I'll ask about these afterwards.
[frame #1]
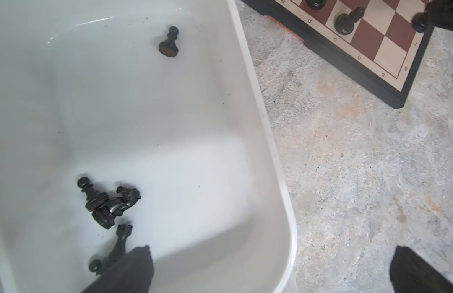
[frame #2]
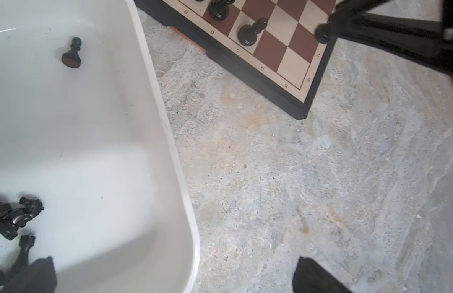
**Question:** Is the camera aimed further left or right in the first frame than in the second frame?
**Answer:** Left.

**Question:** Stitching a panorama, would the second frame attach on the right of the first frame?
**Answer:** Yes.

